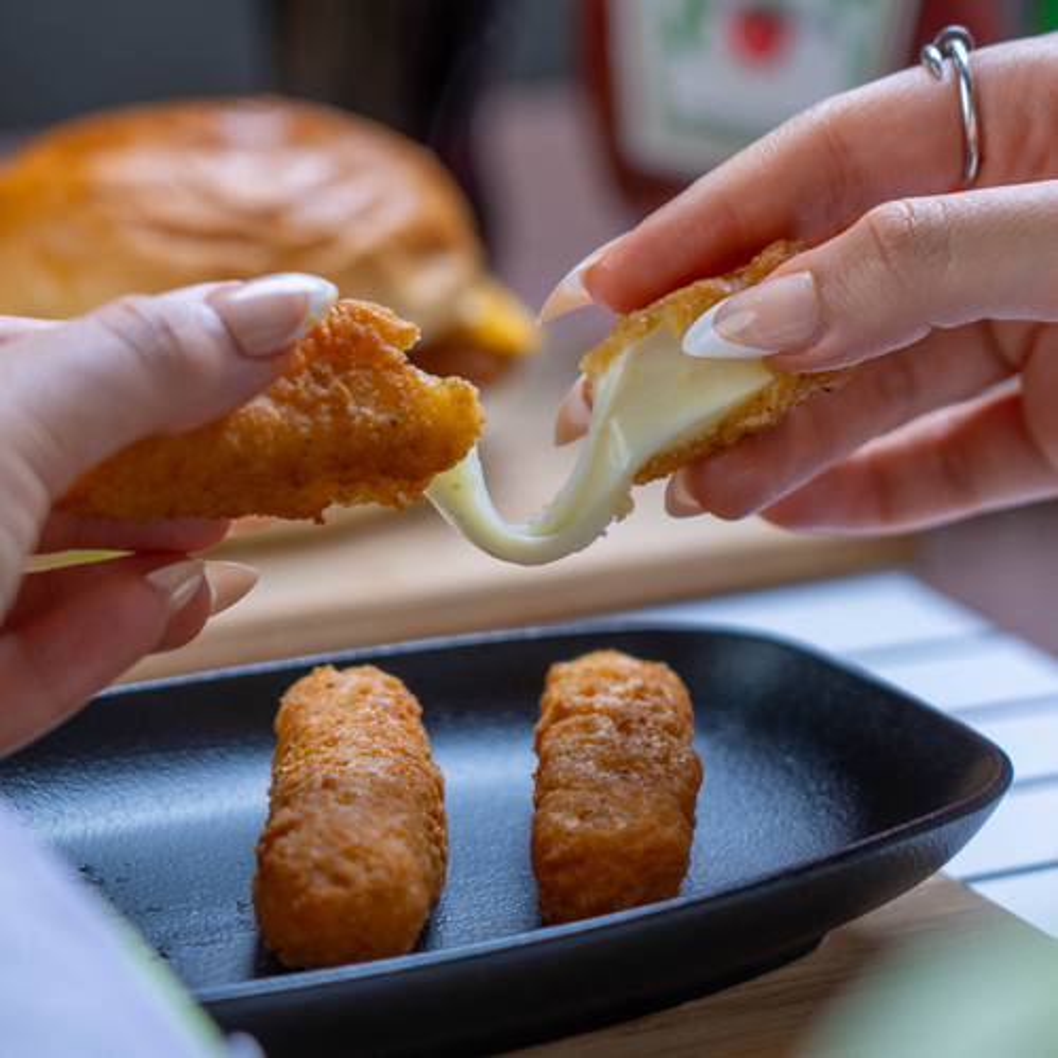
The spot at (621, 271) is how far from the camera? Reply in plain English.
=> It's 10.8 inches away.
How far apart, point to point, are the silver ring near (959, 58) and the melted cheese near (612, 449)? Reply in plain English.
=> Looks like 3.0 inches.
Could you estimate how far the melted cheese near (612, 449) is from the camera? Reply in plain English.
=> 10.2 inches or so.
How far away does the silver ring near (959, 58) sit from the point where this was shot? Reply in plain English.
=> About 11.0 inches.
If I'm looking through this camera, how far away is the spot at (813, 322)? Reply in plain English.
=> I'd estimate 9.6 inches.
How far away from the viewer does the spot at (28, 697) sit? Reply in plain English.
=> That's 9.2 inches.
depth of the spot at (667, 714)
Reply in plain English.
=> Estimated at 10.3 inches.
